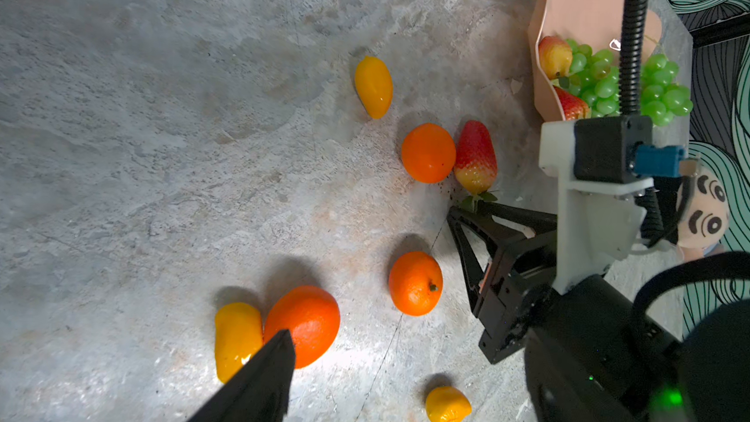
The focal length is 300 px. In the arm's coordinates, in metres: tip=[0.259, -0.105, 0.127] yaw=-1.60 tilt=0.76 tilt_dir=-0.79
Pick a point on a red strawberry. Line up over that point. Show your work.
Red strawberry: pixel (476, 169)
Spot straight below the gripper: (310, 262)
Offset right in the picture ≈ 0.122 m
Offset up in the picture ≈ 0.060 m
Picture right, in the arm's axes = (cos(yaw), sin(yaw)) = (cos(-1.60), sin(-1.60)) = (-0.029, -1.000)
Picture up, in the arm's axes = (-sin(yaw), cos(yaw)) = (1.000, -0.029)
Move = offset right * picture right + offset up * picture up = 0.122 * (-0.029, -1.000) + 0.060 * (1.000, -0.029) = (0.056, -0.124) m
New position = tip + move = (0.259, -0.105) + (0.056, -0.124) = (0.315, -0.229) m
Distance to move = sqrt(0.056^2 + (-0.124)^2) = 0.136 m
Lined up already (within 0.02 m)? 0.136 >= 0.02, so no
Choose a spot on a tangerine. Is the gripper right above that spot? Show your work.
Tangerine: pixel (306, 313)
Spot straight below the gripper: (310, 262)
Offset right in the picture ≈ -0.009 m
Offset up in the picture ≈ -0.020 m
Picture right, in the arm's axes = (cos(yaw), sin(yaw)) = (cos(-1.60), sin(-1.60)) = (-0.029, -1.000)
Picture up, in the arm's axes = (-sin(yaw), cos(yaw)) = (1.000, -0.029)
Move = offset right * picture right + offset up * picture up = -0.009 * (-0.029, -1.000) + (-0.020) * (1.000, -0.029) = (-0.020, 0.010) m
New position = tip + move = (0.259, -0.105) + (-0.020, 0.010) = (0.239, -0.095) m
Distance to move = sqrt((-0.020)^2 + 0.010^2) = 0.022 m
Lined up (within 0.02 m)? 0.022 >= 0.02, so no
